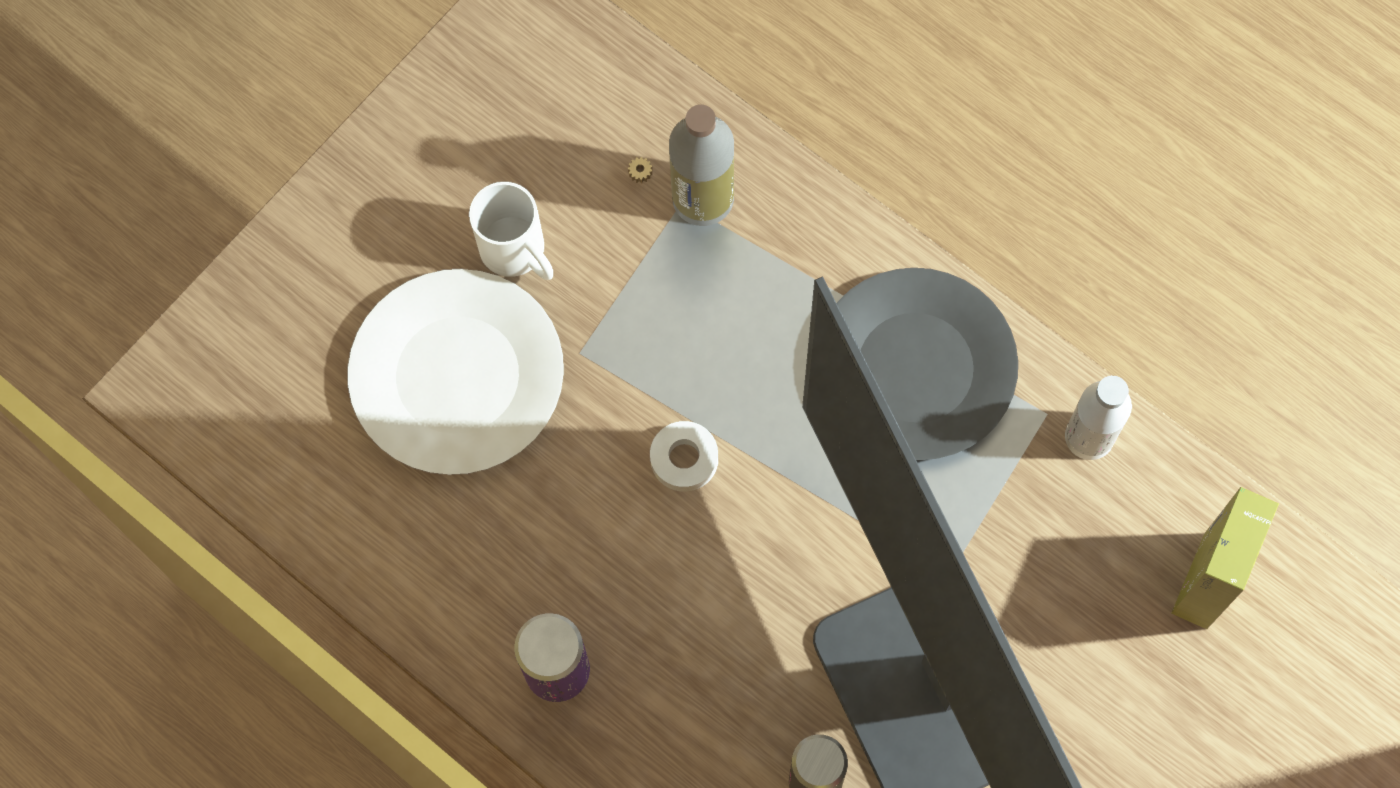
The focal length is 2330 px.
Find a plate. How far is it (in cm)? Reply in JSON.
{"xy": [455, 371], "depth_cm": 244.5}
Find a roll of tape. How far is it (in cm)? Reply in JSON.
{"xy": [681, 437], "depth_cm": 240.4}
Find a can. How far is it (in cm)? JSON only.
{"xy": [552, 657], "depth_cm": 223.1}
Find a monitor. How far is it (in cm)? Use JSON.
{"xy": [933, 597], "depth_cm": 206.0}
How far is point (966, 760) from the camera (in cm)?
230.6
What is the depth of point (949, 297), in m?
2.452
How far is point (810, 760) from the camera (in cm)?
218.5
